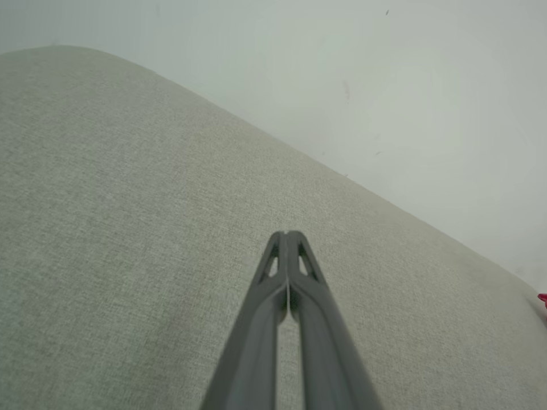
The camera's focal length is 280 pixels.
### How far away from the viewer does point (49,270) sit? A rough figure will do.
15 centimetres

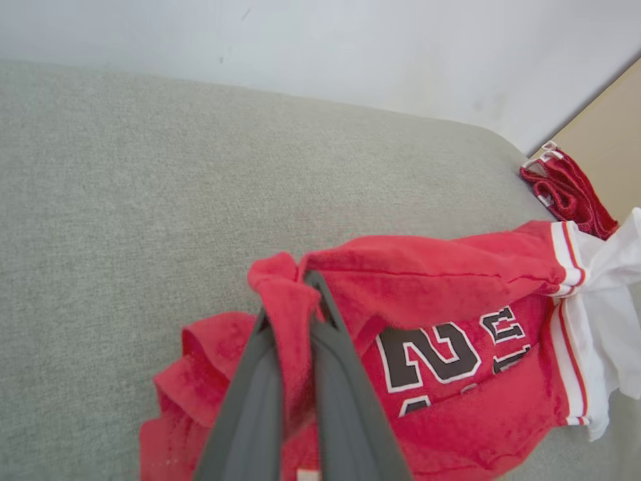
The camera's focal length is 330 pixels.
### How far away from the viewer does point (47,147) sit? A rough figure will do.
19 centimetres

